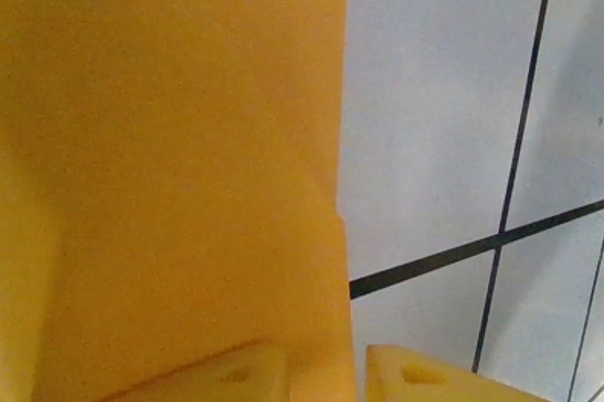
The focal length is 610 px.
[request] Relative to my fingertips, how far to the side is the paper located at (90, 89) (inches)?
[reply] Roughly 1.0 inches left.
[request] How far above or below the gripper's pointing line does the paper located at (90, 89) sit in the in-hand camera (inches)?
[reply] Just 2.0 inches up.
